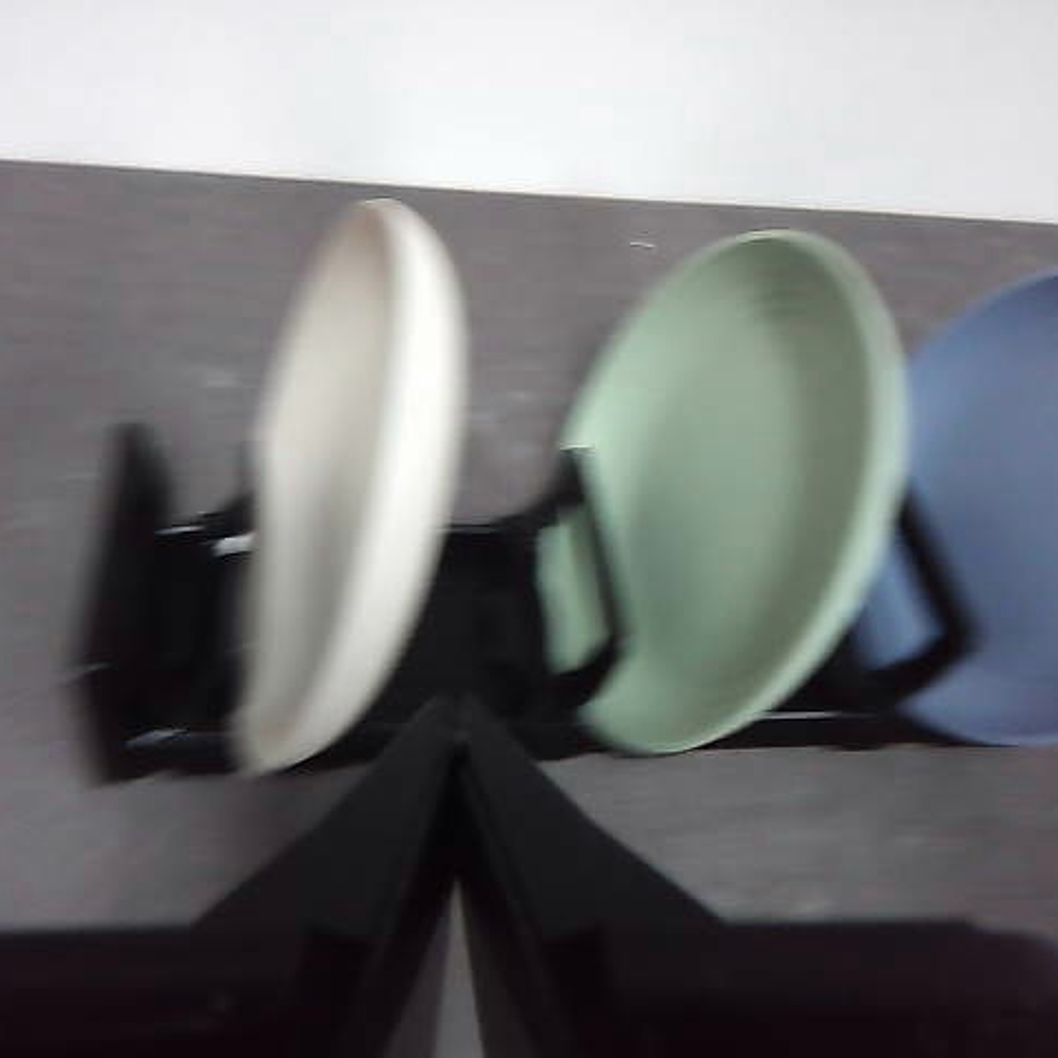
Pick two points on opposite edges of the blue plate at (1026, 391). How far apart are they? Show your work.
Physical size ≈ 19.6 cm
Edges: (1022, 283), (1022, 743)
Apparent size = 743 − 283 = 460 px
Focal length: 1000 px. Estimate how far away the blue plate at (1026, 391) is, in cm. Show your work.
Depth = focal length × physical size / apparent size = 1000 × 19.6 / 460 = 42.6 cm
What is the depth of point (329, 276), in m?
0.397
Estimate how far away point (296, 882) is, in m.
0.085
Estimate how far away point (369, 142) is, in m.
0.671
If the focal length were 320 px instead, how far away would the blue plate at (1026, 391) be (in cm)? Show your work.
Depth = focal length × physical size / apparent size = 320 × 19.6 / 460 = 13.6 cm
